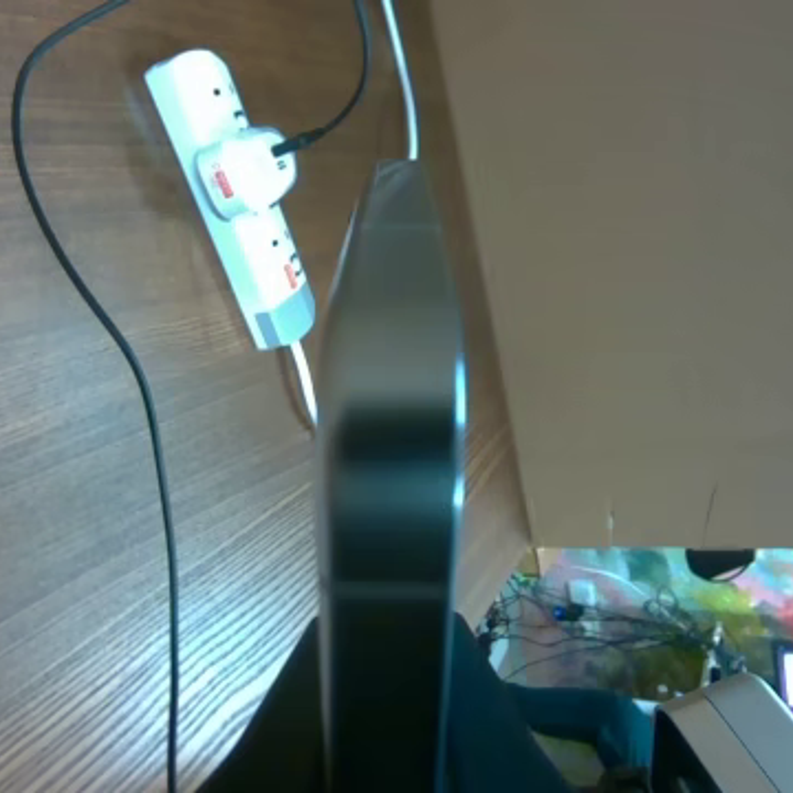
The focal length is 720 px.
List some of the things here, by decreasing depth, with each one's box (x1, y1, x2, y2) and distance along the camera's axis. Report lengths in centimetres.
1. white power adapter: [566, 579, 599, 637]; 252.3 cm
2. black cable: [643, 584, 700, 634]; 238.0 cm
3. white power strip: [145, 51, 315, 350]; 46.0 cm

